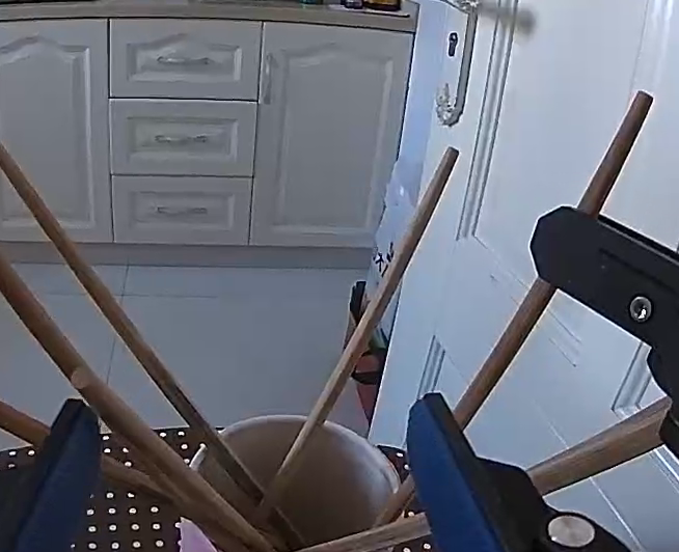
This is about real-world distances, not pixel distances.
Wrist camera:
<question>How long would a straight line from pixel (445, 336) to pixel (51, 308) be?</question>
<answer>1.13m</answer>
<question>Estimate how far from the lens pixel (51, 308) is.</question>
<answer>1.53m</answer>
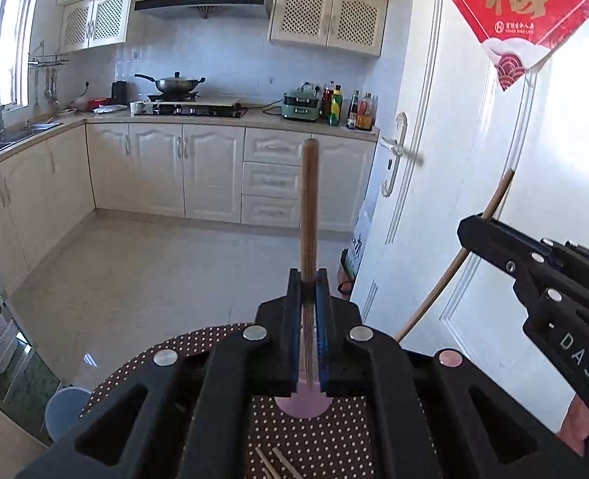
<question>How long would a straight line from the pink cup at (304, 403) to pixel (295, 85) be?</question>
<answer>2.11m</answer>
<question>Estimate how far from the lens pixel (549, 281) is.</question>
<answer>0.08m</answer>
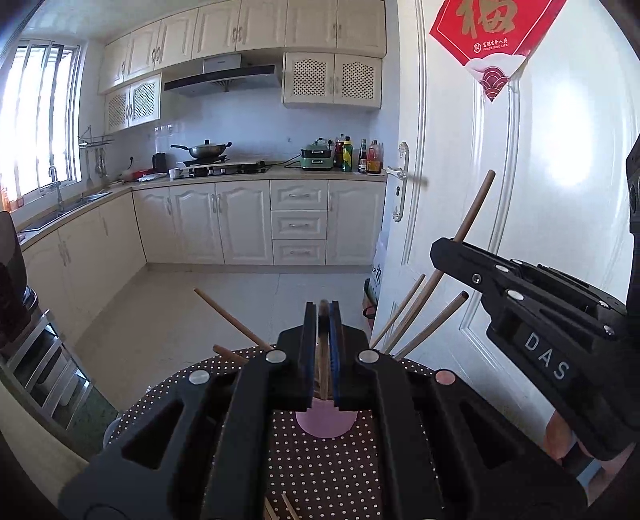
<question>How long would a straight line from pixel (365, 190) to pixel (173, 332) be?</question>
<answer>1.58m</answer>
<question>Estimate how far from the lens pixel (461, 146) is.</question>
<answer>0.45m</answer>
